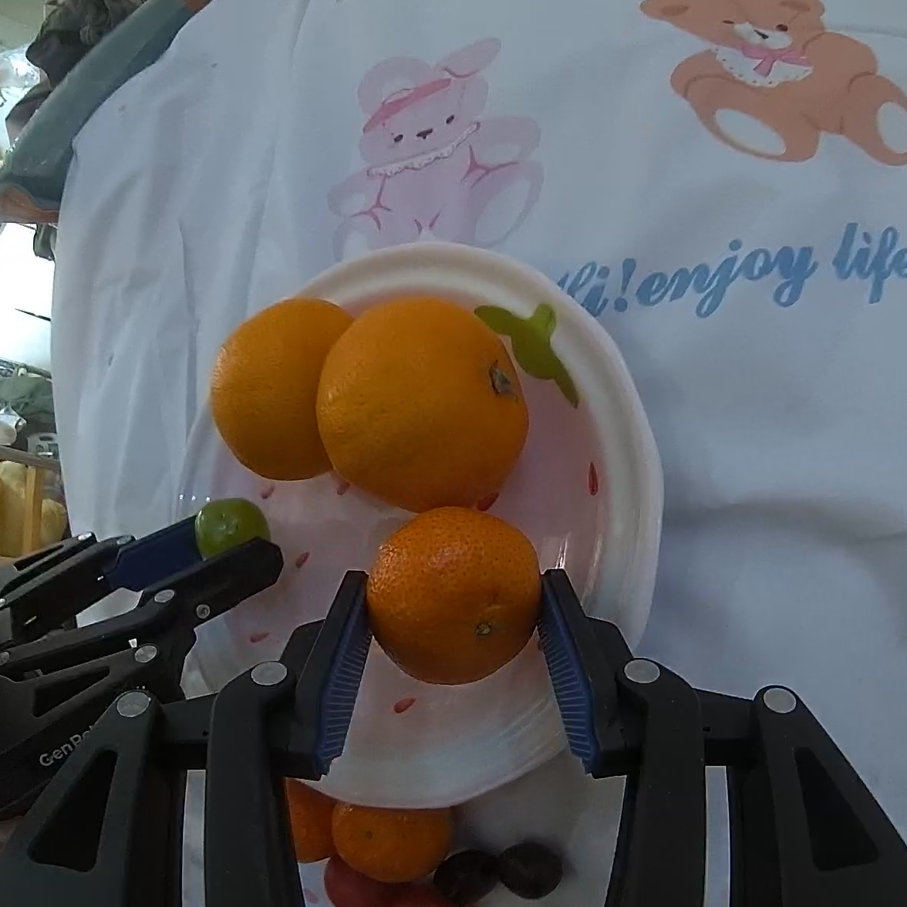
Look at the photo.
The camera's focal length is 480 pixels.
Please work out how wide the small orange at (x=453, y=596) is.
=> It measures about 1.5 in.
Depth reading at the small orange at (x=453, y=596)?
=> The depth is 3.8 in.
